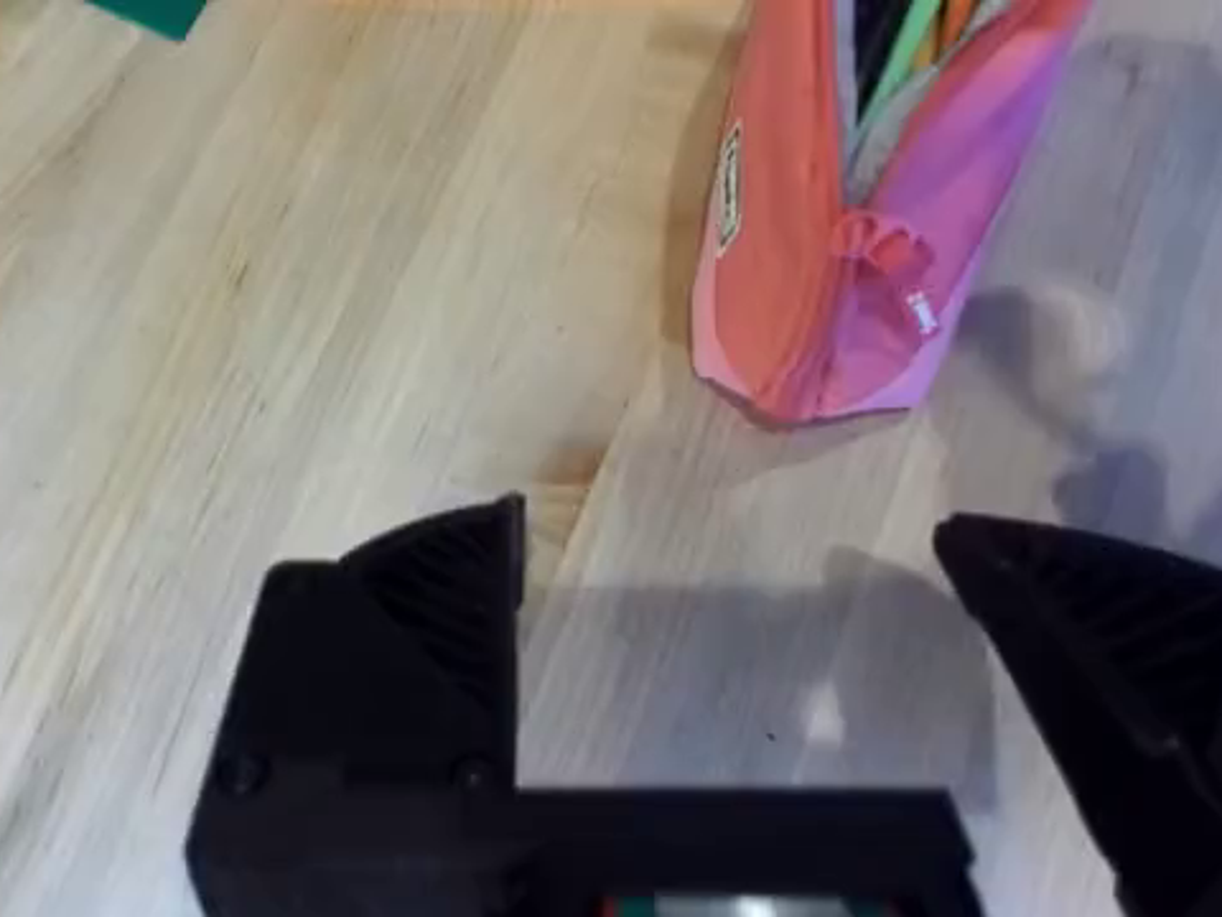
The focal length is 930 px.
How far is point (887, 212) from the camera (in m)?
0.236
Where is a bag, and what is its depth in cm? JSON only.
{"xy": [833, 271], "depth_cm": 24.5}
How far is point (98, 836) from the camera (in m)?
0.296
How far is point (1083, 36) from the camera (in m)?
0.333
